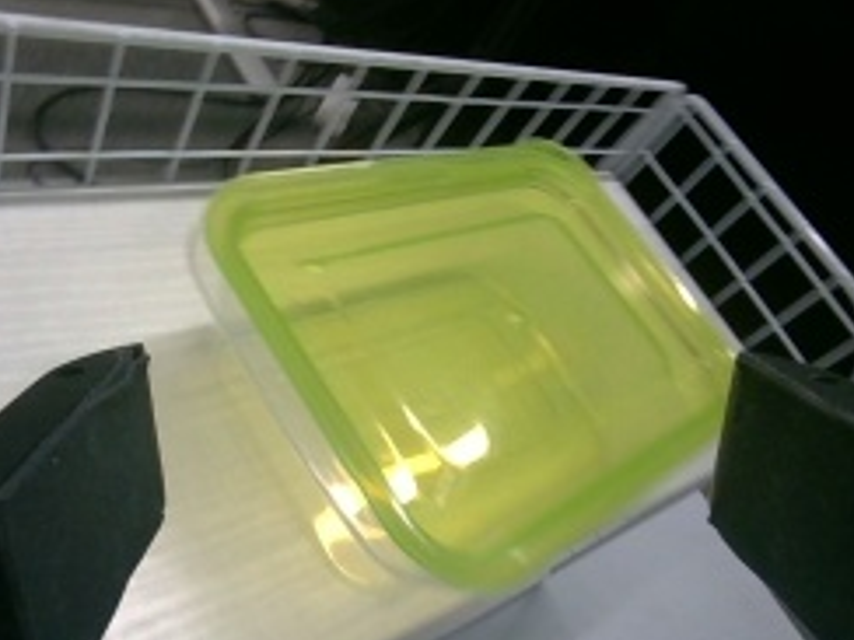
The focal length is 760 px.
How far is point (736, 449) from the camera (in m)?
0.10
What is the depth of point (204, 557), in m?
0.18
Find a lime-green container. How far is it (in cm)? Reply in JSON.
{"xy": [456, 316], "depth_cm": 20.6}
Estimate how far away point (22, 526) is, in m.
0.07
